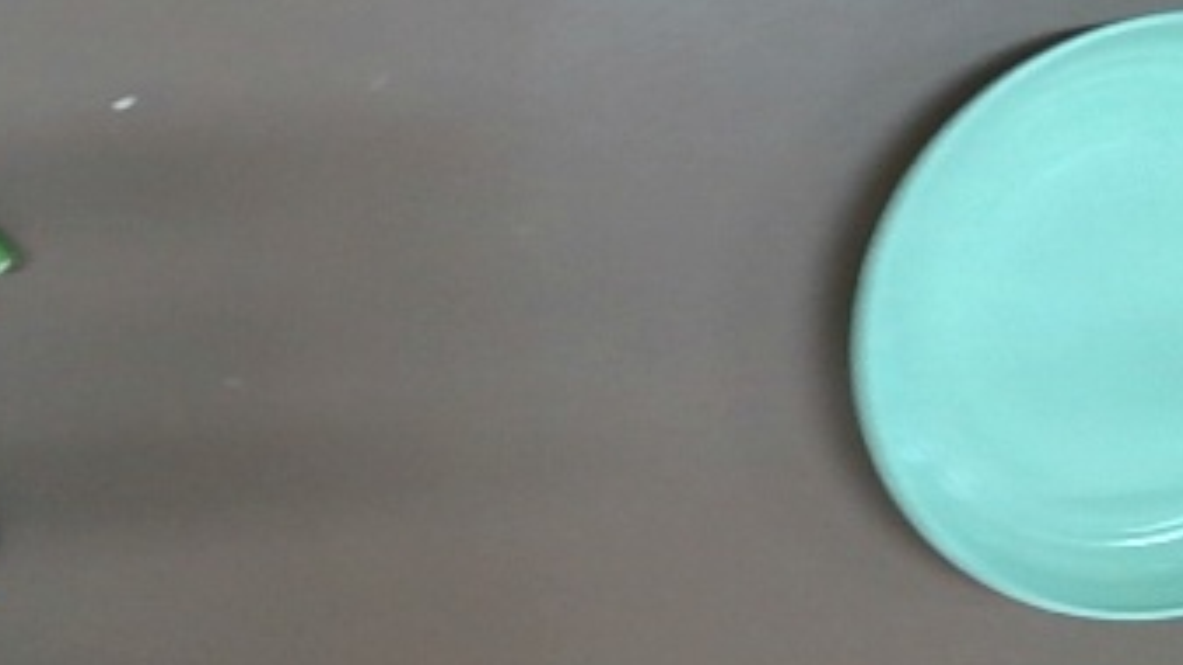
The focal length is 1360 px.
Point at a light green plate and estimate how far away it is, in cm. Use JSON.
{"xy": [1174, 313], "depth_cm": 44.3}
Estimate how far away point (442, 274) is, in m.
0.45
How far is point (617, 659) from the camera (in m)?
0.48
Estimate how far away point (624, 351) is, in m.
0.45
